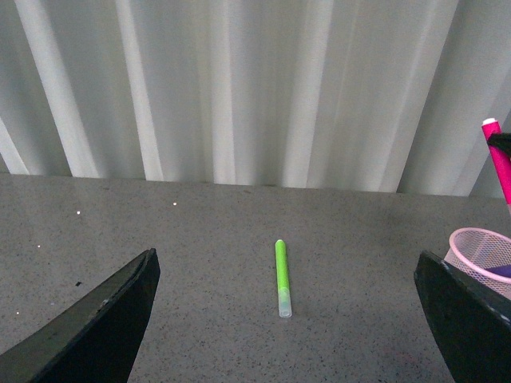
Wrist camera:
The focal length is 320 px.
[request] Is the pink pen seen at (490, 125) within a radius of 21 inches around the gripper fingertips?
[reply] Yes.
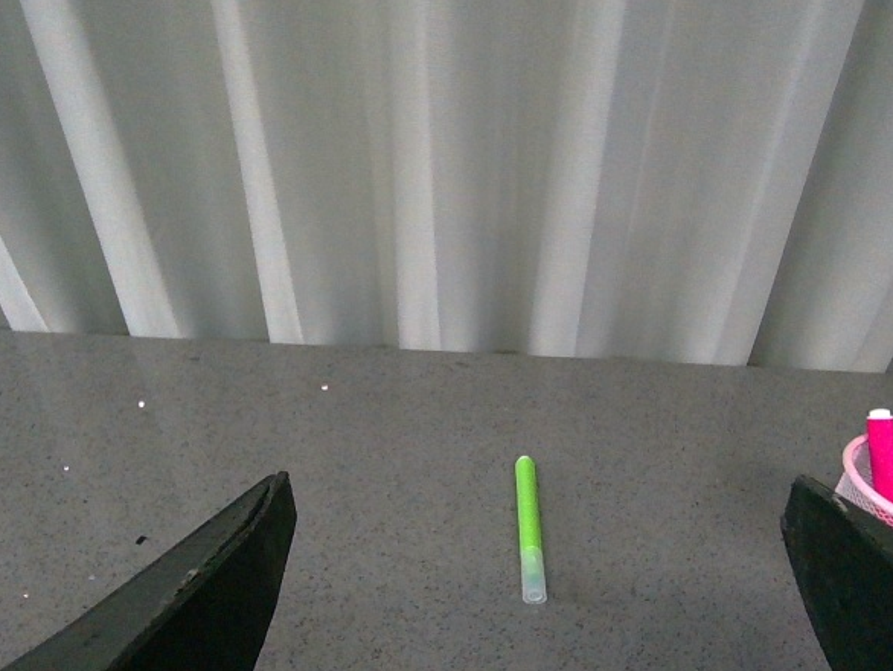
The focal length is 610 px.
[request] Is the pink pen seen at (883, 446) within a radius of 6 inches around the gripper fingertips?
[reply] No.
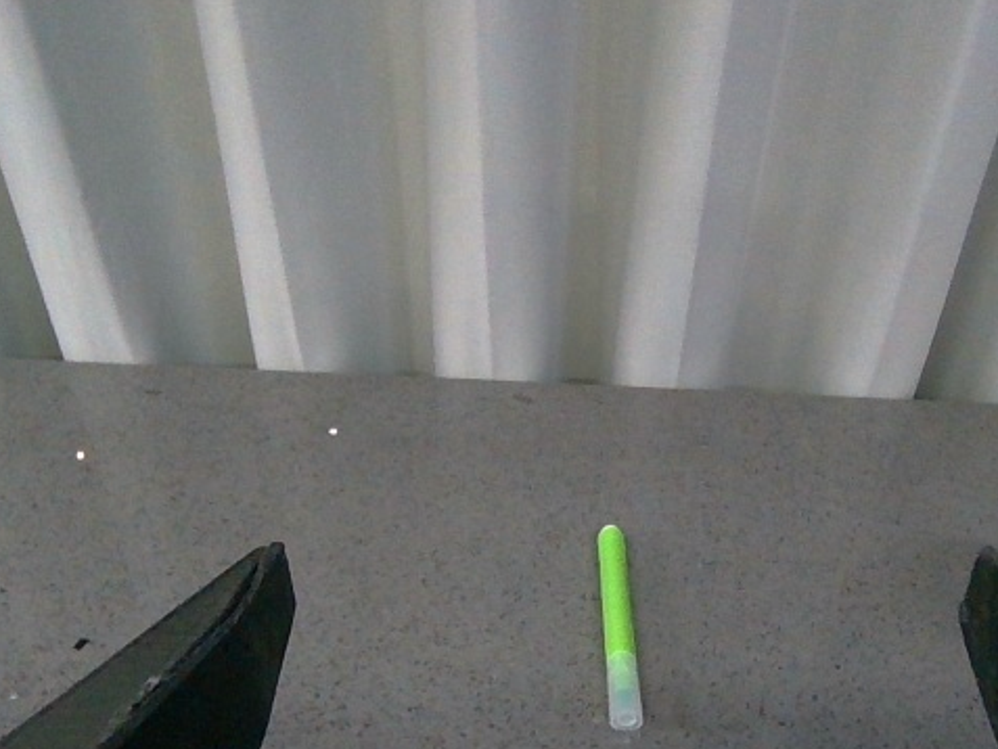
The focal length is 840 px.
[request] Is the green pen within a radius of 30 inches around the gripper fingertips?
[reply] Yes.
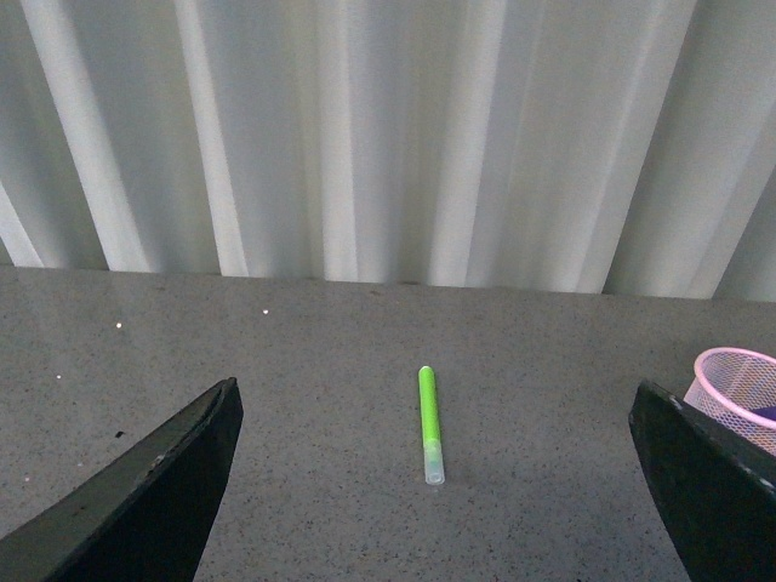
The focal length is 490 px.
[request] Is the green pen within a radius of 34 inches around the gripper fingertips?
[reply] Yes.
